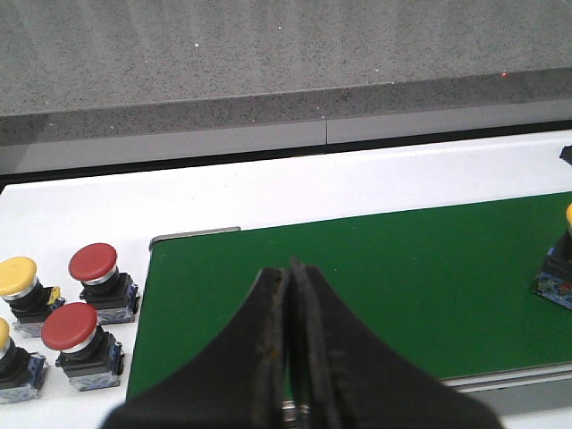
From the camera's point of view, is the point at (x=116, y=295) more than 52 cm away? No.
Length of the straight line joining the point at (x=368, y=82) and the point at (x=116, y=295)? 34.7 cm.
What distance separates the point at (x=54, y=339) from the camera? 30.6 cm.
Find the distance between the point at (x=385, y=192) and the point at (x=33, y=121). 41.1 cm.
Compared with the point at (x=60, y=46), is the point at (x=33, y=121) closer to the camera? Yes.
